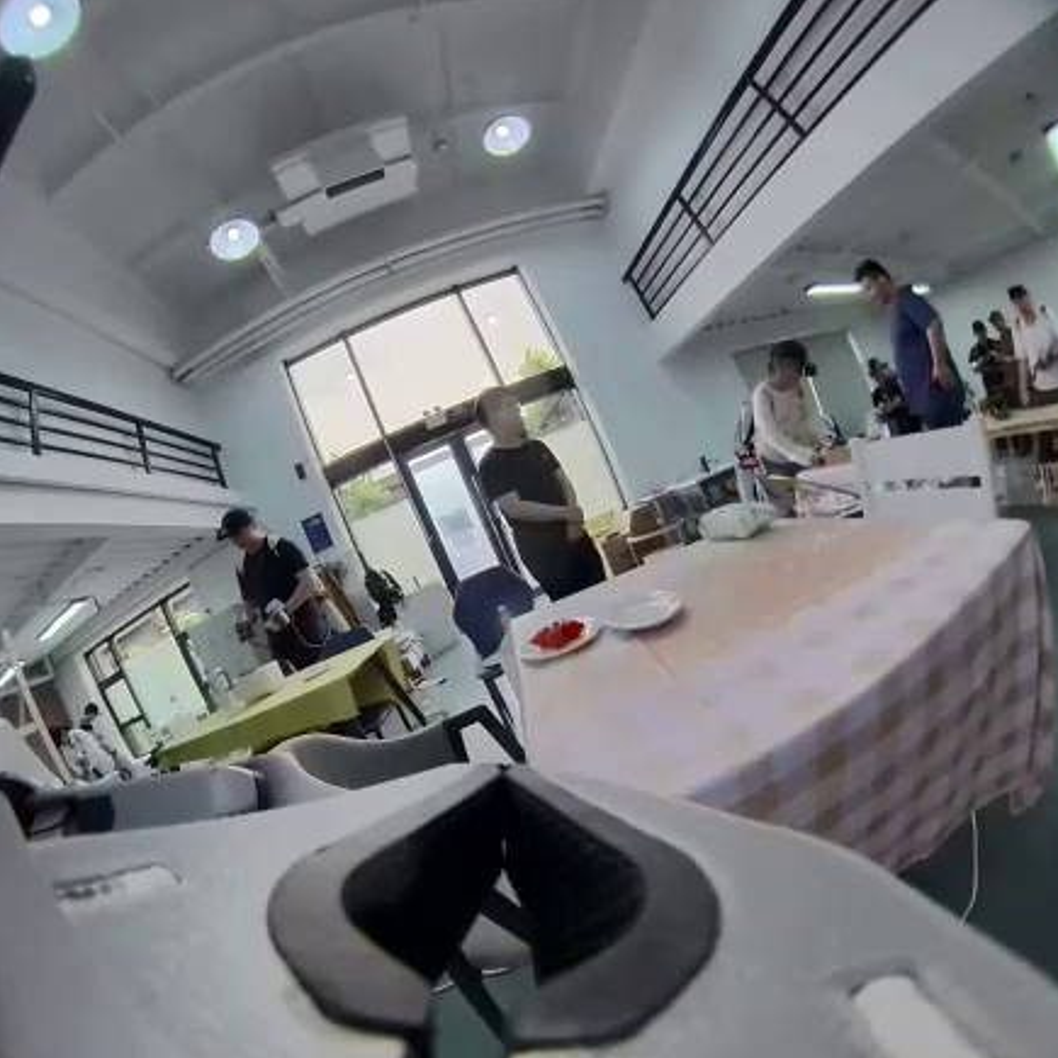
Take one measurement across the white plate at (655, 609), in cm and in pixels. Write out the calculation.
Real span ≈ 12.0 cm
Edge pixels: (607, 624), (678, 601)
Span in the image = √((678 − 607)² + (624 − 601)²) = 75 px
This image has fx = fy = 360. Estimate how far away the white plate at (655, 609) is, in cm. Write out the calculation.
Depth = focal length × real span / span in the image = 360 × 12.0 / 75 = 57.6 cm
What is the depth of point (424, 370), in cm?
434.9
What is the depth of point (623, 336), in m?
4.285
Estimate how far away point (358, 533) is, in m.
4.246
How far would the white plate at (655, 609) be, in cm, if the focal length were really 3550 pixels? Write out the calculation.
Depth = focal length × real span / span in the image = 3550 × 12.0 / 75 = 568.0 cm
